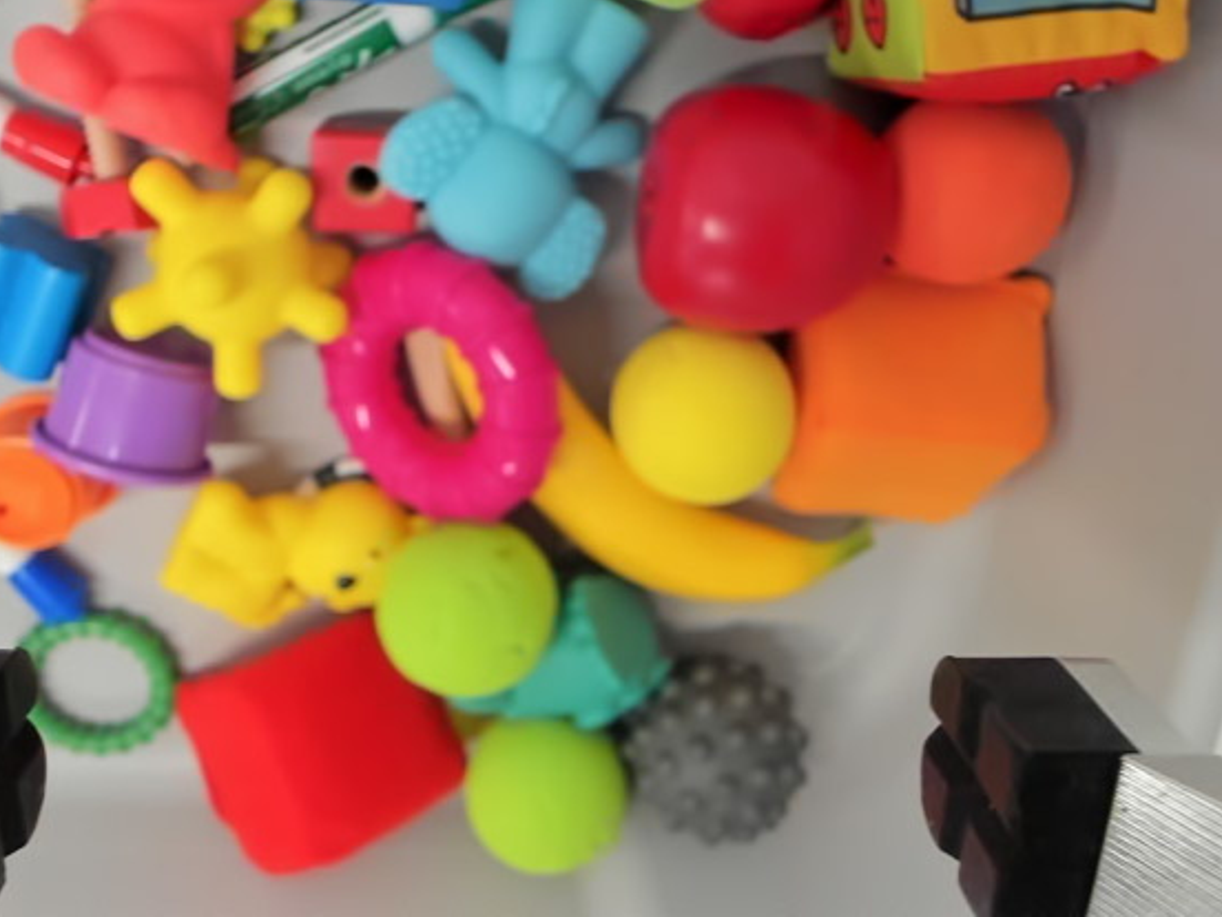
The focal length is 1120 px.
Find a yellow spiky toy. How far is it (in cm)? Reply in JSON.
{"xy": [231, 271], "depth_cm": 33.7}
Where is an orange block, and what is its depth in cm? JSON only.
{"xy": [917, 395], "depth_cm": 36.4}
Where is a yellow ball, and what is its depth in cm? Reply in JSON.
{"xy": [702, 415], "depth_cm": 35.5}
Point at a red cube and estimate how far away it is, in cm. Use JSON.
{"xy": [315, 740], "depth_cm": 39.5}
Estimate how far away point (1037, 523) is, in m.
0.40
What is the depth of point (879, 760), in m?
0.45
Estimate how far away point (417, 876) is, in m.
0.44
